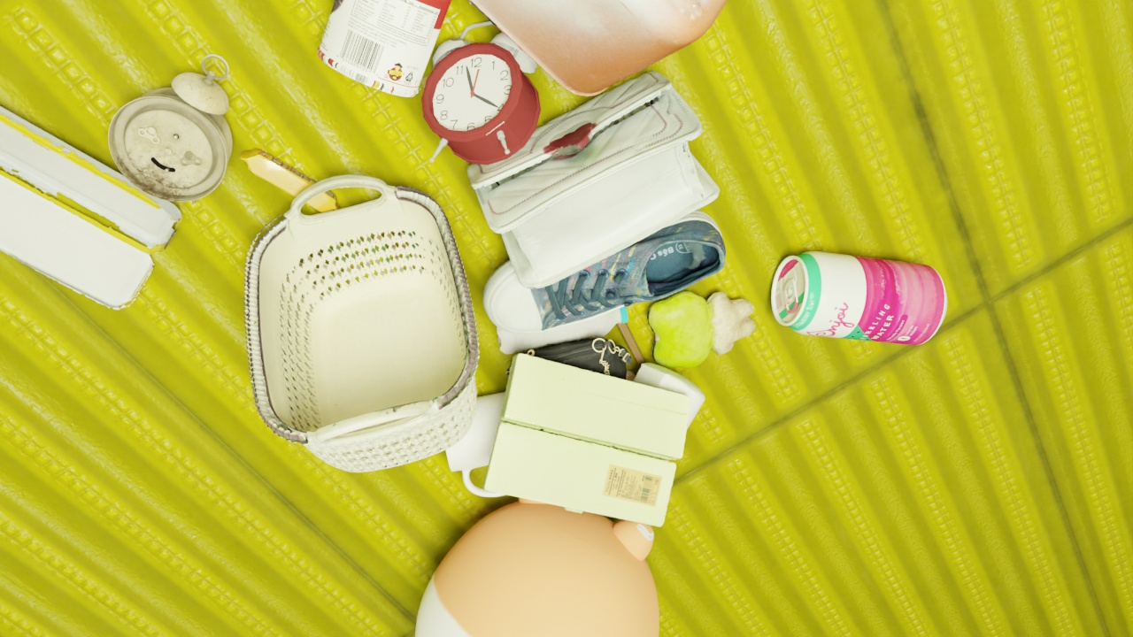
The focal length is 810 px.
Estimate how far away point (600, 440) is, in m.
0.768
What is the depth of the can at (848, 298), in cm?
86.1
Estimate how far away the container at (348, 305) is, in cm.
70.8
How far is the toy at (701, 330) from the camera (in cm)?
87.4
